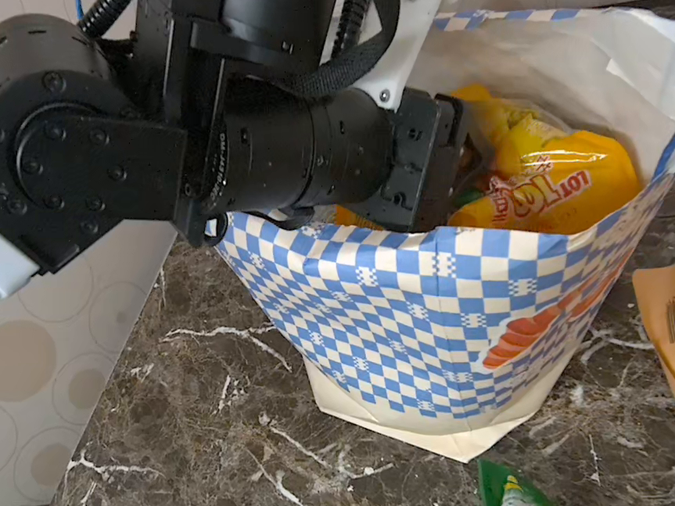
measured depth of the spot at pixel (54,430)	72 cm
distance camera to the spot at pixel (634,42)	28 cm
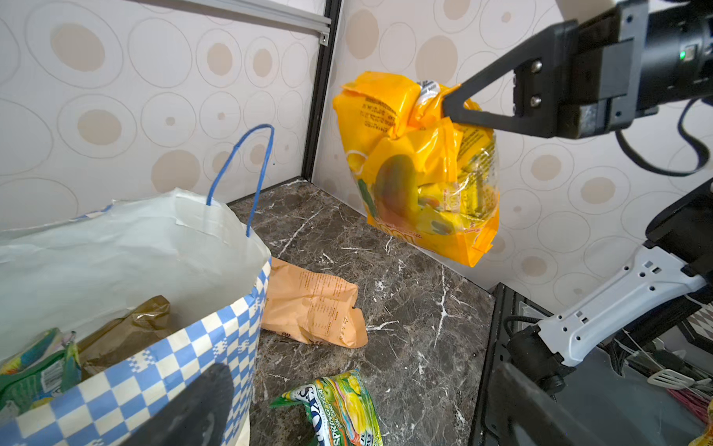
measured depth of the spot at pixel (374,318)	56 cm
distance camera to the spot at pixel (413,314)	59 cm
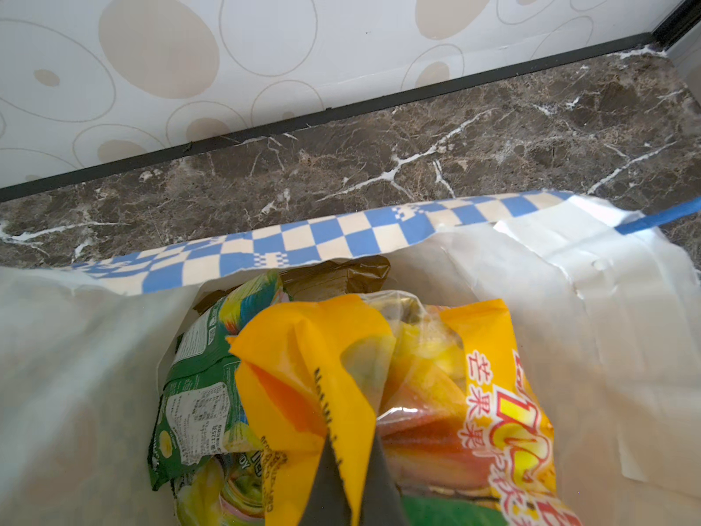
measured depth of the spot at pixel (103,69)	30 cm
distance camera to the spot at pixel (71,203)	36 cm
